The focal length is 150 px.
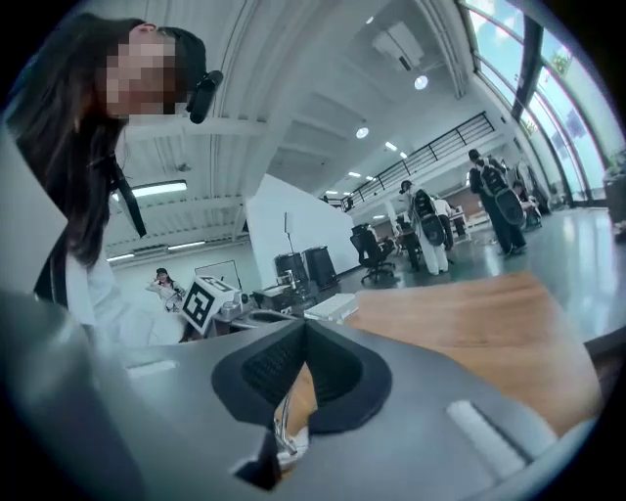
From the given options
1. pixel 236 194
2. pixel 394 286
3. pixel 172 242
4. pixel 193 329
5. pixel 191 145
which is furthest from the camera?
pixel 172 242

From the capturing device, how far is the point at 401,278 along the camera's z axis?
2.38 metres

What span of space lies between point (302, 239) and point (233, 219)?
7.677 ft

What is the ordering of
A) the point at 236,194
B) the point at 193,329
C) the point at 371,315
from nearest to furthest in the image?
the point at 193,329
the point at 371,315
the point at 236,194

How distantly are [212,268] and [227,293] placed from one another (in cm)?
481.2

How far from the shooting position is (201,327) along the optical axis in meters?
0.17

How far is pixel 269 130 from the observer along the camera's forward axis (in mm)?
1509

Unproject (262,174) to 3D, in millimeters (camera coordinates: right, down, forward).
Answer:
(-811, -1230, 2309)

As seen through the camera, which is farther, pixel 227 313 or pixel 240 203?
pixel 240 203

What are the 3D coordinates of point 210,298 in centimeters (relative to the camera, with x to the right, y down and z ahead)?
(-14.8, 7.8, 19.0)

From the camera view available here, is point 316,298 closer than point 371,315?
No

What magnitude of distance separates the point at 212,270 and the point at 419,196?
529.5 cm

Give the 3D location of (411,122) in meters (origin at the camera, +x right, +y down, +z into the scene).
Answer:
(3.938, -4.847, 4.072)

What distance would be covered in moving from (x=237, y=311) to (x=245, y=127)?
2.10 metres

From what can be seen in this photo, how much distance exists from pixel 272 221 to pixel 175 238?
3334 mm

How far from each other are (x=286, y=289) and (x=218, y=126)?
2.17 meters

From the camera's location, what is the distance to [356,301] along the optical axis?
738 millimetres

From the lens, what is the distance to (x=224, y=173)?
2.27 meters

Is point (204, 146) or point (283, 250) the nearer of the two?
point (204, 146)

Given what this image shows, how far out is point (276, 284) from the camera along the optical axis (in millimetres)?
2937

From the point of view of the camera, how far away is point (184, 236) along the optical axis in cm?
383.1

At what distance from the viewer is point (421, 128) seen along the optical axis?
3964 mm

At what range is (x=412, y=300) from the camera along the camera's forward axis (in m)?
0.61
